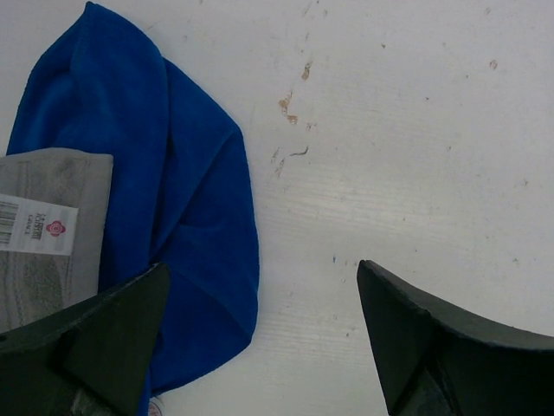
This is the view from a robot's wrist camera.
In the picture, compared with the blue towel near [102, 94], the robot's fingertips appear lower.
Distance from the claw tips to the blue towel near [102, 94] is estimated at 0.18 meters.
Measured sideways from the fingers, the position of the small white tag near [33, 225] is 0.13 meters to the left.
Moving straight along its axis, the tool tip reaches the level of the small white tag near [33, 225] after 0.04 meters.
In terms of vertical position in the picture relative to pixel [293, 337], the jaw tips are further up.
